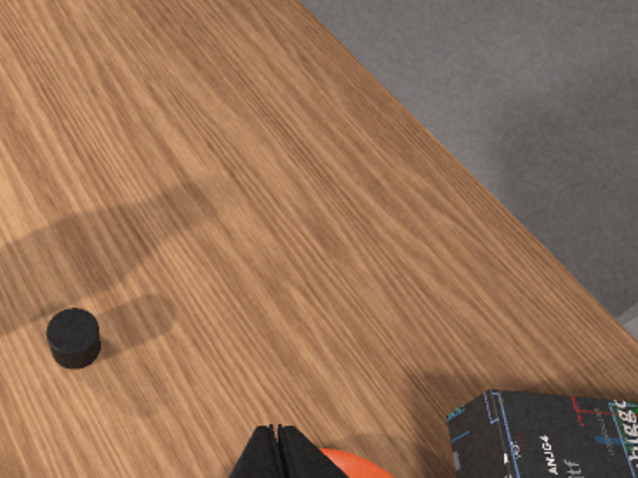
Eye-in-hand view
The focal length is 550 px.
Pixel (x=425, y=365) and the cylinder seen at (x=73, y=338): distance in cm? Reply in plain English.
I'd say 26.0 cm.
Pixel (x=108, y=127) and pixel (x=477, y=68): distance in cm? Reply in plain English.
I'd say 194.1 cm.
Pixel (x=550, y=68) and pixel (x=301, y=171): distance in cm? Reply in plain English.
I'd say 208.4 cm.
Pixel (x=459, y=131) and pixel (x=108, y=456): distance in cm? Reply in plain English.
I'd say 179.6 cm.
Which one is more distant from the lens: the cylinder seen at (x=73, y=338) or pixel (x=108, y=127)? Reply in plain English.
Pixel (x=108, y=127).
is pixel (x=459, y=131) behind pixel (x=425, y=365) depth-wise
yes
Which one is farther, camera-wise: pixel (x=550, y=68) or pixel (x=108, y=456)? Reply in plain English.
Pixel (x=550, y=68) is further.
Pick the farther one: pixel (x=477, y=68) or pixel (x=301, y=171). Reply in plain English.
I think pixel (x=477, y=68).
